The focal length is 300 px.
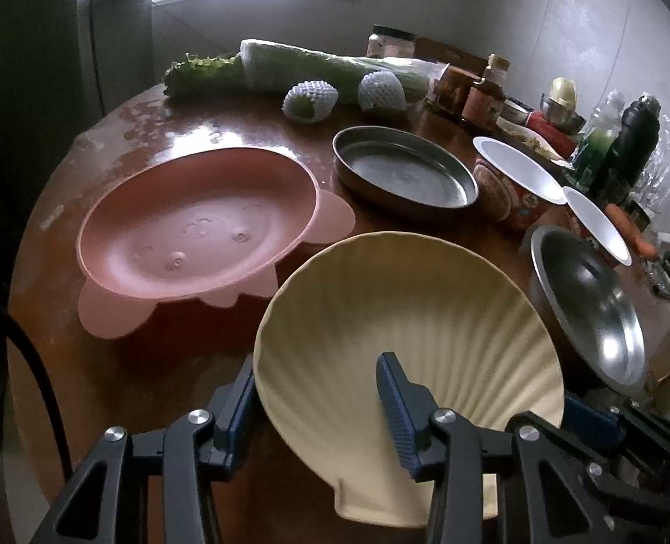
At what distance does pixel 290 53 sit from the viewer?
310mm

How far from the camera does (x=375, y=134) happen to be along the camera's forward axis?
28.2 centimetres

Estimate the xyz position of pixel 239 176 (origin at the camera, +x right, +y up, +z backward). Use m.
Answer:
(-0.069, 0.071, -0.200)

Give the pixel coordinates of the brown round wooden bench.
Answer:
(211,126)

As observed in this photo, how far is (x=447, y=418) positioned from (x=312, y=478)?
0.219ft

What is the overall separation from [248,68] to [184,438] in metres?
0.415

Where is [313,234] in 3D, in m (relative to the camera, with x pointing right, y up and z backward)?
(-0.011, 0.020, -0.154)

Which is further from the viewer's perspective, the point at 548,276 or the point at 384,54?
the point at 384,54

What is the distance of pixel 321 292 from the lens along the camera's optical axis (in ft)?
0.443

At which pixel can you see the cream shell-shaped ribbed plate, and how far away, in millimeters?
(422,313), 156 millimeters

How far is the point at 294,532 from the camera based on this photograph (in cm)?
8.4

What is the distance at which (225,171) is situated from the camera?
0.199 meters

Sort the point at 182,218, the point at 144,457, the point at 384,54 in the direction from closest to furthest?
1. the point at 144,457
2. the point at 182,218
3. the point at 384,54

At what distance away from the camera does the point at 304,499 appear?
0.311 ft

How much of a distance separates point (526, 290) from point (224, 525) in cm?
24.5

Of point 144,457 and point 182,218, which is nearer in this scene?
point 144,457

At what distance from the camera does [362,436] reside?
0.108 metres

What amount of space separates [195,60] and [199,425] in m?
0.454

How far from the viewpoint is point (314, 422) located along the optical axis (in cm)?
10.5
